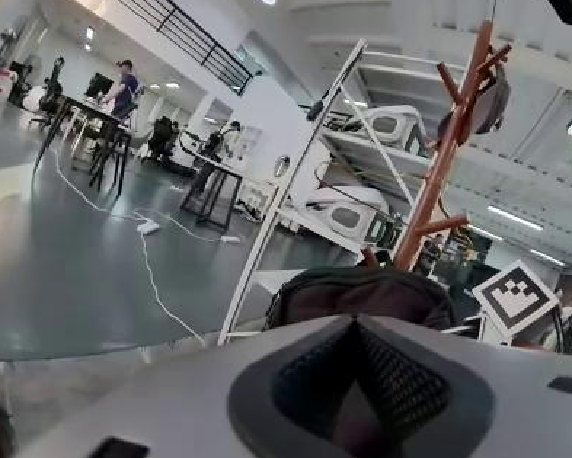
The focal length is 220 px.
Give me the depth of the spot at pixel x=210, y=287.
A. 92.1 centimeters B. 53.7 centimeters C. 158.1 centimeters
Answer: C
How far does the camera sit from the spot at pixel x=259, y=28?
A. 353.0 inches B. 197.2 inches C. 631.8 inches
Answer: B
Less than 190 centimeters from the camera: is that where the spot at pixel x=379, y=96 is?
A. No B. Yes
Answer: B
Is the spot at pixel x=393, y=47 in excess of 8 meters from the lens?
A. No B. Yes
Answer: A
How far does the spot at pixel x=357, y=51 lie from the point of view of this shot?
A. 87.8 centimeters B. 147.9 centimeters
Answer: A
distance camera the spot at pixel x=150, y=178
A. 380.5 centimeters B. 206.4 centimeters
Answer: A
